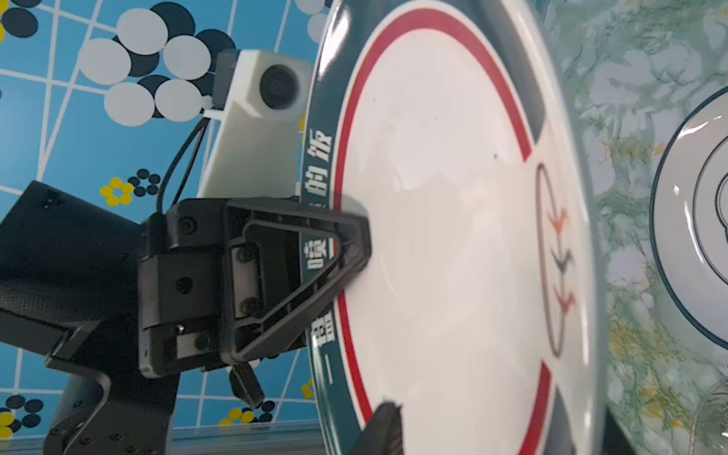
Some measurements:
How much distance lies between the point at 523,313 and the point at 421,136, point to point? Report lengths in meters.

about 0.062 m

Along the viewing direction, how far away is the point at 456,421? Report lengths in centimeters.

about 13.7 cm

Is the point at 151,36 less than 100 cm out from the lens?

yep

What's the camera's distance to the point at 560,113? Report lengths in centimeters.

about 6.4 cm

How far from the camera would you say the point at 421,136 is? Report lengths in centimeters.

about 14.8 cm

